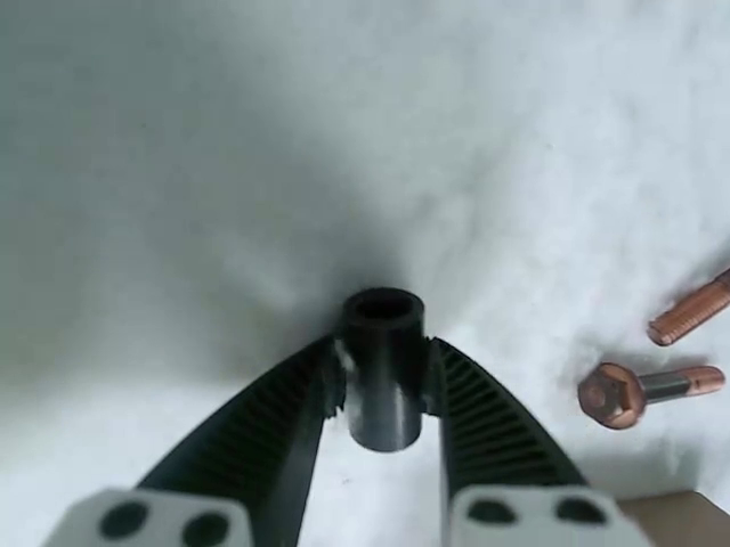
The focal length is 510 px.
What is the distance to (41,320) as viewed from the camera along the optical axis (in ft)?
0.286

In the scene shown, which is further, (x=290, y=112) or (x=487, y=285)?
(x=487, y=285)

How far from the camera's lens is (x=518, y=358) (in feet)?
0.483

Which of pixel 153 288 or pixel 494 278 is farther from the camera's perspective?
pixel 494 278

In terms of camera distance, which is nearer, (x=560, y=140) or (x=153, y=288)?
(x=153, y=288)

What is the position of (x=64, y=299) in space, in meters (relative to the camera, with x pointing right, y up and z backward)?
(-0.053, -0.004, -0.087)

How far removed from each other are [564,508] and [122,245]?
0.268 feet

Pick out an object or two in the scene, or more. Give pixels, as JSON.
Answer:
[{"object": "held sleeve", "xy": [383, 319]}]

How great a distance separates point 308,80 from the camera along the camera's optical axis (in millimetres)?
91

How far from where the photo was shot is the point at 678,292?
170mm

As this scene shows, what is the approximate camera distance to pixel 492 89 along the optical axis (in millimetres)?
109

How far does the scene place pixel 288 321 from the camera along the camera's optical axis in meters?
0.109

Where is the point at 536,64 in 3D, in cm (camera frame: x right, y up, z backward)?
(3.4, 4.5, -11.1)

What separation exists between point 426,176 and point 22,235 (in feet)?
0.242

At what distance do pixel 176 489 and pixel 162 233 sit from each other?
4.2 cm

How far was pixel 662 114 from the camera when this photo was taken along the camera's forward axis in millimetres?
135

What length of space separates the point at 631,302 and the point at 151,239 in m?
0.139

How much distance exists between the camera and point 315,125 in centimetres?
9.5
